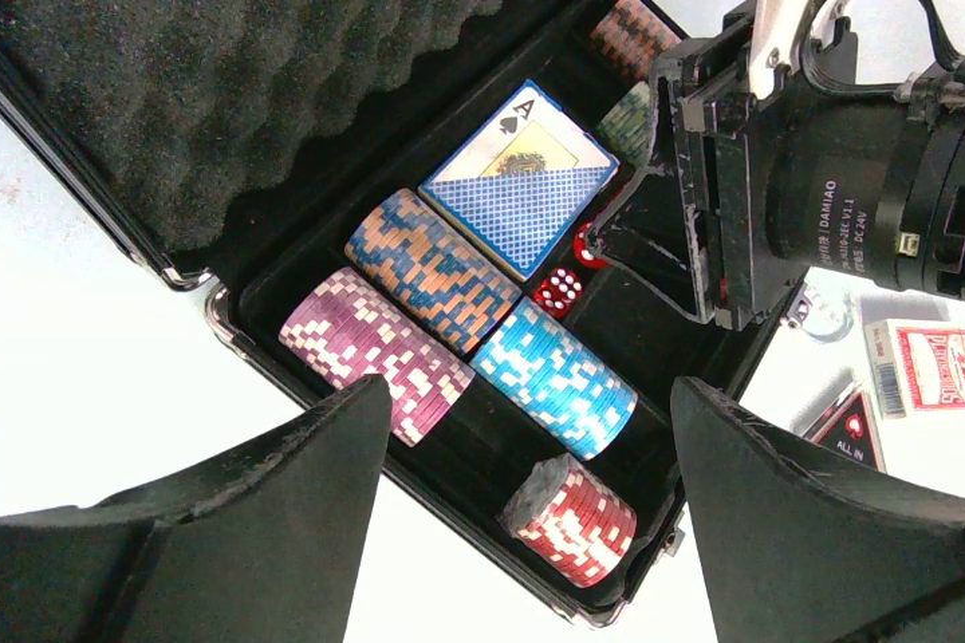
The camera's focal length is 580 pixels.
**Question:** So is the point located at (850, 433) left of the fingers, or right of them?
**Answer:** right

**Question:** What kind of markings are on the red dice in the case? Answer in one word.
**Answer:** Dots

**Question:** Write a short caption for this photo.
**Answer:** A robot gripper reaches into an open poker set case.

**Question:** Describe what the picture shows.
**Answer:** An open black case on a white surface holds stacks of colored poker chips, playing cards and red dice, while a black robot gripper reaches in from the right and the camera's own gripper fingers show at the bottom.

